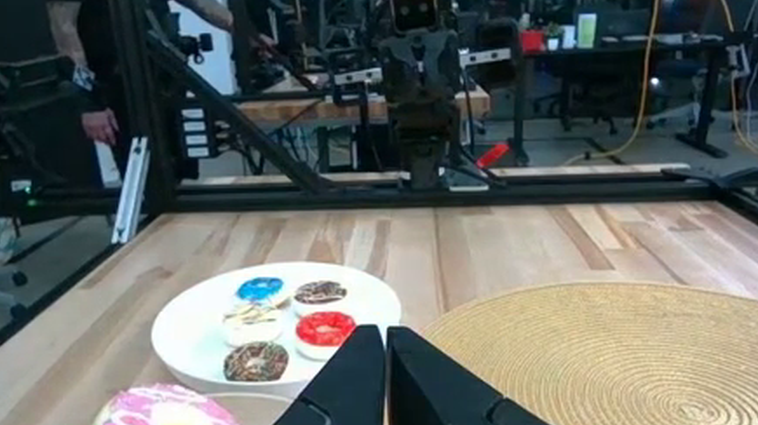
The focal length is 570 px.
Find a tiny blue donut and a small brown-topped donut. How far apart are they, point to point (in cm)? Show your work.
Tiny blue donut: pixel (258, 290), depth ≈ 49.5 cm
Small brown-topped donut: pixel (255, 361), depth ≈ 39.7 cm
Difference in the image plane ≈ 4.7 cm
Depth difference = 49.5 − 39.7 = 9.8 cm
Total distance = √(difference in the image plane² + depth difference²) = √(4.7² + 9.8²) = 10.9 cm
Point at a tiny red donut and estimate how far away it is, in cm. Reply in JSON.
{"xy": [324, 330], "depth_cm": 42.8}
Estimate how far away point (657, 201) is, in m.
0.728
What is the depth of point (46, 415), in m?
0.383
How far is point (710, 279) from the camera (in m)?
0.507
